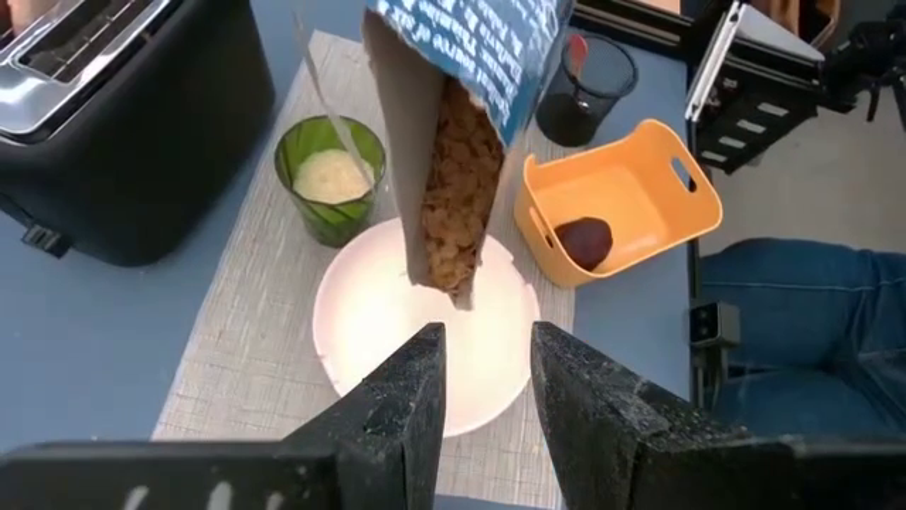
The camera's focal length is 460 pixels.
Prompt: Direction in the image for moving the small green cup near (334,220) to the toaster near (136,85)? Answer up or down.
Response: up

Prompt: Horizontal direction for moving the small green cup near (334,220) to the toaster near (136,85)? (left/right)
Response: left

